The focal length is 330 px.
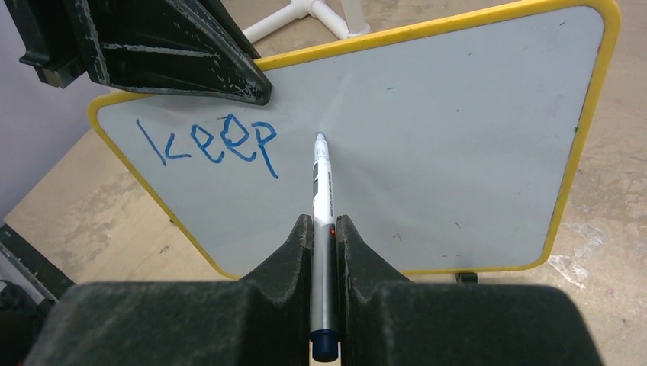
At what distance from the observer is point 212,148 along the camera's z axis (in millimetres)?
222

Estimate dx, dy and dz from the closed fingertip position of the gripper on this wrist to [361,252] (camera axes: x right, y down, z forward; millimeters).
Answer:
(12, -6, -45)

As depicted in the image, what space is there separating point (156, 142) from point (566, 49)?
240mm

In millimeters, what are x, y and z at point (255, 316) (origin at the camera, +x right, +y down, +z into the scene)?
(-9, 15, 40)

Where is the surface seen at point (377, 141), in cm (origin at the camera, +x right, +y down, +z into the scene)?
(2.9, -2.8, 20.3)

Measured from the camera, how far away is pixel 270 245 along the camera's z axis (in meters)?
0.29

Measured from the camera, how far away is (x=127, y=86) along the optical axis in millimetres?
169

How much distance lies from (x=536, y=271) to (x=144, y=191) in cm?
49.1

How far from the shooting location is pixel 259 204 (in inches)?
10.03

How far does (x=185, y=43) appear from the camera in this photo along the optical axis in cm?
16.1

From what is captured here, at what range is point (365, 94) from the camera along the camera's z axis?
18.2cm

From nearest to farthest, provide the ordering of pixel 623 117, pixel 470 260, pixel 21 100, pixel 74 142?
1. pixel 470 260
2. pixel 623 117
3. pixel 21 100
4. pixel 74 142

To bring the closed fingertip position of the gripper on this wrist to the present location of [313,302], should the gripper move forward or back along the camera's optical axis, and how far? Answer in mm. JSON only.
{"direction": "back", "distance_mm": 48}

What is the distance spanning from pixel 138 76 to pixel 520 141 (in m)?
0.21

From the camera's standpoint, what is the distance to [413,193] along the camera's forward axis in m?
0.23

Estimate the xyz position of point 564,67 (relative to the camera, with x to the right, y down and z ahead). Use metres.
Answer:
(0.113, -0.058, 0.157)

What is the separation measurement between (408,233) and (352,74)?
0.14m

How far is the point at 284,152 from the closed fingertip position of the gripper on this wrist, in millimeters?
90

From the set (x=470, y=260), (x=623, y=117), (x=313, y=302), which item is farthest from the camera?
(x=623, y=117)

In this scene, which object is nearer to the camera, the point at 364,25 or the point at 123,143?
the point at 123,143

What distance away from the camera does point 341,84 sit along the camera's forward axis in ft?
0.59

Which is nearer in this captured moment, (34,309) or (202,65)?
(202,65)

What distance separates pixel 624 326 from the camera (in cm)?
24.8

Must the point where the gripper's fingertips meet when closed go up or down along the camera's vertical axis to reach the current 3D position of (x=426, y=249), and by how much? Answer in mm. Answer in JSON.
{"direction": "down", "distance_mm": 24}

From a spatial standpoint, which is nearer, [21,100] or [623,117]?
[623,117]

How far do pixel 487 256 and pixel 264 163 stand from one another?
189 millimetres

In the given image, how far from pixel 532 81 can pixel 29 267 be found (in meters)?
0.63
